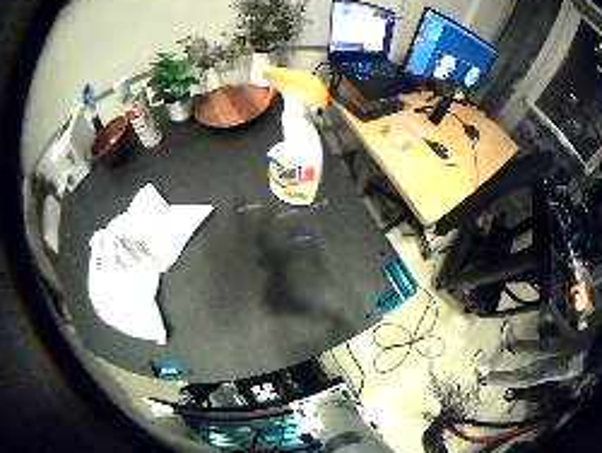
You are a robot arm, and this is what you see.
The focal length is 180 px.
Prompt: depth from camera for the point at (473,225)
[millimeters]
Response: 1004 millimeters

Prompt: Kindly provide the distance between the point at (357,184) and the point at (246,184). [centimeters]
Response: 60.0 centimeters

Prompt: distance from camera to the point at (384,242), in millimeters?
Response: 387 millimeters

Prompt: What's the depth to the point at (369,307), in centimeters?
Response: 34.0 centimeters

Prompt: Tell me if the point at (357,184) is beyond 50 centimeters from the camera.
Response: Yes

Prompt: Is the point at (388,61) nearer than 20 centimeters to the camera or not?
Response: No

